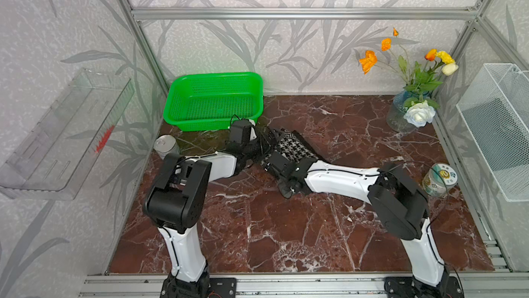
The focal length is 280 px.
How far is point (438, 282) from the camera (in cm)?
62.7
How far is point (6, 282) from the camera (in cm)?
56.5
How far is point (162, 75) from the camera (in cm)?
116.3
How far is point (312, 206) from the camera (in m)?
0.914
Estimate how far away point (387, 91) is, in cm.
128.2
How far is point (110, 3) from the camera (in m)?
0.885
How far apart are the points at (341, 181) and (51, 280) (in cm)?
73.5
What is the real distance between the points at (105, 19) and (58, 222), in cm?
58.9
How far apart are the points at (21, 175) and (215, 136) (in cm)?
57.8
